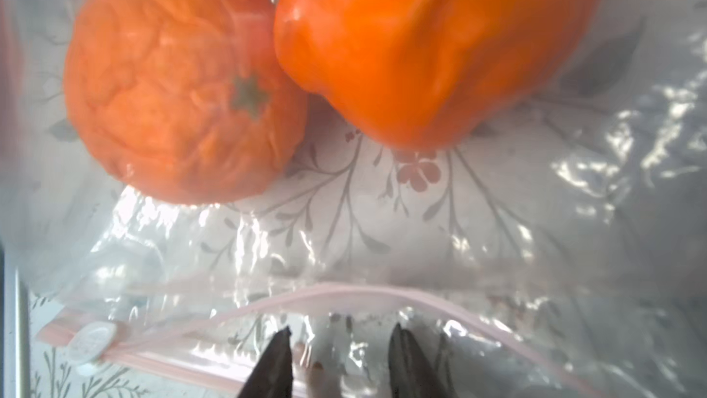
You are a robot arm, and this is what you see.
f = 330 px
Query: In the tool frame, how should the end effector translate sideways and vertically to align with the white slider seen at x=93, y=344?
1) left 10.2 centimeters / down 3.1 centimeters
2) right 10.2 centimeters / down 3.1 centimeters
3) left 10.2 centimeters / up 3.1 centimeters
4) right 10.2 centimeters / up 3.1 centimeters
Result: 1
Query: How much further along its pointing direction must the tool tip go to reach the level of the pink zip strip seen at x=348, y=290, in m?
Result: 0.015 meters
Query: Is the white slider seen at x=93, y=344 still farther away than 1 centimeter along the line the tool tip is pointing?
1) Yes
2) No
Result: 1
